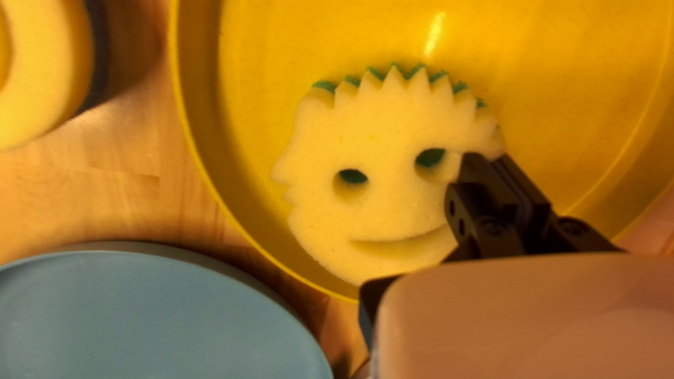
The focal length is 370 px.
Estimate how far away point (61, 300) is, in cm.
22.5
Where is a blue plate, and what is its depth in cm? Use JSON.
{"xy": [123, 310], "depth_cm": 23.2}
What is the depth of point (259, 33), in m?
0.166
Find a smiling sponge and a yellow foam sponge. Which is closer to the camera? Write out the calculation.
Smiling sponge: pixel (387, 128), depth ≈ 14.9 cm
Yellow foam sponge: pixel (45, 25), depth ≈ 12.7 cm
Comparison: 12.7 < 14.9
Closer to the camera: yellow foam sponge
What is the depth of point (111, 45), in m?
0.167
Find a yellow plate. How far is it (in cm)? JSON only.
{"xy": [562, 61], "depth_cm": 18.2}
